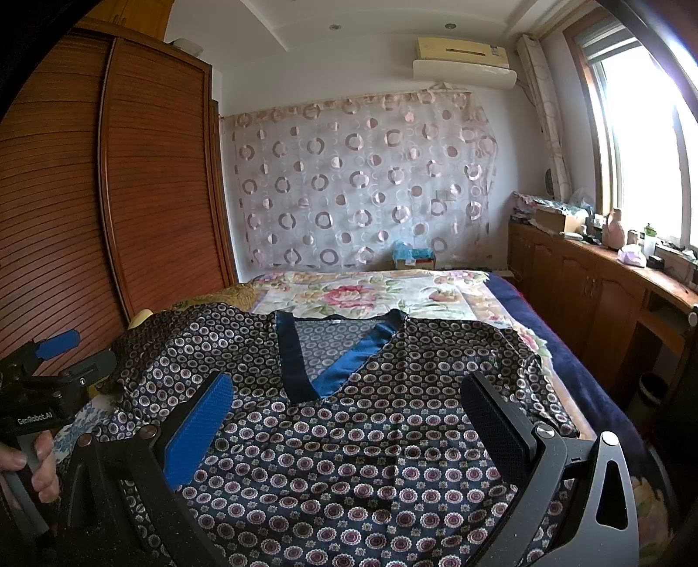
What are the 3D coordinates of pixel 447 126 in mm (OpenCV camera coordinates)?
(765, -1302, 1649)

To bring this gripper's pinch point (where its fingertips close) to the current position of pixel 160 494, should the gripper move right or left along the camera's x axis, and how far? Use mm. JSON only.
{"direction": "left", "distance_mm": 45}

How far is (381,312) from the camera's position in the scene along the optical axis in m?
1.085

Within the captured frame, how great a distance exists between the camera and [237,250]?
2.241 meters

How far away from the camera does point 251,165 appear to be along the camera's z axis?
195.5 cm

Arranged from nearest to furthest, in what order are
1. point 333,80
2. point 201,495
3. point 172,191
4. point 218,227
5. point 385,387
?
point 201,495 < point 385,387 < point 172,191 < point 218,227 < point 333,80

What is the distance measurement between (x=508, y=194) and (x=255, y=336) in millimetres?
2160

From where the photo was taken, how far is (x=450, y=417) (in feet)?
0.828

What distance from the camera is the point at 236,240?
2.211 meters

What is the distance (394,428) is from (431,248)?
6.414 ft

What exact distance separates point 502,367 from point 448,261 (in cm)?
187.5

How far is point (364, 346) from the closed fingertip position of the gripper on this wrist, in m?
0.268

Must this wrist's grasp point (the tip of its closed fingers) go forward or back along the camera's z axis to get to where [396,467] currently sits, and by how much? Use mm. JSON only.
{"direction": "forward", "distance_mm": 76}

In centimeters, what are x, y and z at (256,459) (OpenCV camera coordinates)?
(-8.7, 15.5, 21.7)

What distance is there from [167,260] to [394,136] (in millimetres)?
1732

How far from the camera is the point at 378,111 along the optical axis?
168.9 centimetres

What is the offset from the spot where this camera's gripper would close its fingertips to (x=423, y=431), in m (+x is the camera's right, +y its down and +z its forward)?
(0.076, 0.097, 0.112)

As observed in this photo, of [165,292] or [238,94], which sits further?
[238,94]

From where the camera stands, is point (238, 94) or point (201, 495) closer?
point (201, 495)

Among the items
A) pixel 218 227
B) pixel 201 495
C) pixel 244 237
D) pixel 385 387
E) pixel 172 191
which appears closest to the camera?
pixel 201 495

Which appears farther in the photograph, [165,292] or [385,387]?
[165,292]

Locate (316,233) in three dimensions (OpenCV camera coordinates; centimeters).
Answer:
(-23.8, -51.2, 211.6)

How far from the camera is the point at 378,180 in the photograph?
190.8 centimetres

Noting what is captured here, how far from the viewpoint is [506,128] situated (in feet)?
5.118

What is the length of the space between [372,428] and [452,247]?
1.993m

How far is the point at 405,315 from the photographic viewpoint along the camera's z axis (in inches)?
17.61

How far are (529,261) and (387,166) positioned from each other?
1256mm
